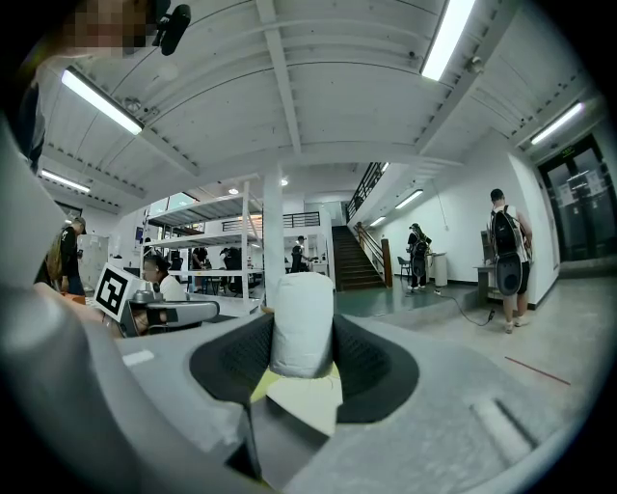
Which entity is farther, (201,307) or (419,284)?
(419,284)

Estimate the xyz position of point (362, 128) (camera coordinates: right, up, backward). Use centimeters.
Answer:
(82.1, 167.5, -171.9)

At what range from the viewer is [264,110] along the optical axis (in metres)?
1.380

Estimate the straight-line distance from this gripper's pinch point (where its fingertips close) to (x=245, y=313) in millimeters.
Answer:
1518

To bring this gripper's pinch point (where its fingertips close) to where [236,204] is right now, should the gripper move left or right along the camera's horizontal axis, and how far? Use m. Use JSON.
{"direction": "left", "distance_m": 0.888}

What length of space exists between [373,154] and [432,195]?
7.859 feet

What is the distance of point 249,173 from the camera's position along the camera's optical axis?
2.226 m

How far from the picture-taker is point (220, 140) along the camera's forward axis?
1712 mm

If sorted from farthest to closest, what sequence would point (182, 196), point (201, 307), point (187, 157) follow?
point (182, 196) > point (187, 157) > point (201, 307)

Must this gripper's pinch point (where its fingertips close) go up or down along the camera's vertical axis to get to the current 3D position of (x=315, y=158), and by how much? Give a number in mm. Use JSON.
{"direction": "up", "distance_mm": 1365}

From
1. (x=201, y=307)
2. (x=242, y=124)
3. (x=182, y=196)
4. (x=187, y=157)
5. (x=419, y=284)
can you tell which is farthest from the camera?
(x=182, y=196)

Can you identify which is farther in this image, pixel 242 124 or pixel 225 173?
pixel 225 173

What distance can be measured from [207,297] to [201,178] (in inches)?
81.80

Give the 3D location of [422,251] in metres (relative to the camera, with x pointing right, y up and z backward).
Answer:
(2.666, -0.165, -2.832)

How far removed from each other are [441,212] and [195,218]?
16.821 ft

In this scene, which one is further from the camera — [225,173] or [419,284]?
[419,284]

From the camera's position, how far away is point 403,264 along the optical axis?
13.835ft

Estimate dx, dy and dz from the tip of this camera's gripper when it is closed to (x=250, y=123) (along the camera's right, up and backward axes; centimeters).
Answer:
(-73.4, 165.2, -142.5)

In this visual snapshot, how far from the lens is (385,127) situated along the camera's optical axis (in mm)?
1650

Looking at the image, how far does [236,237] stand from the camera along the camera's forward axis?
1695mm

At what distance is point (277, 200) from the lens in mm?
2024

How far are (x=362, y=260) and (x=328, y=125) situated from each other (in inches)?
137.99

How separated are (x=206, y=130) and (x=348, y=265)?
423.7cm

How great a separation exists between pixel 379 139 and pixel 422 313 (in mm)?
2749

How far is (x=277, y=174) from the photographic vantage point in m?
2.089

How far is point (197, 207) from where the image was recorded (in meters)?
1.653

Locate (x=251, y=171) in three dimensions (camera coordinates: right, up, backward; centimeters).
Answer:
(-90.6, 119.7, -217.3)
